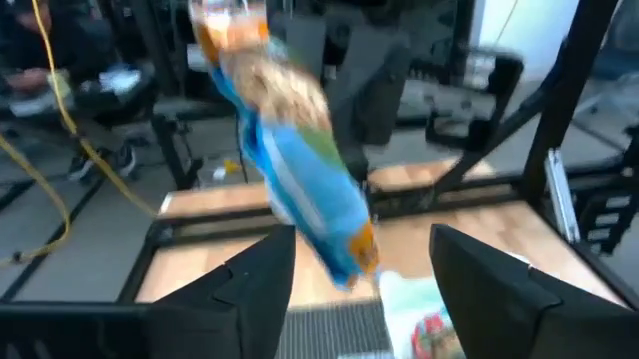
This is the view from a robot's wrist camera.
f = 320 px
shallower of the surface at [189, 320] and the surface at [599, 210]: the surface at [189, 320]
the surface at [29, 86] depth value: 1.83 m
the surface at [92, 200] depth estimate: 2.41 m
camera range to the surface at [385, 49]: 0.20 m
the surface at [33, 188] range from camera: 2.64 m
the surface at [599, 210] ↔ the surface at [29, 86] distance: 2.57 m
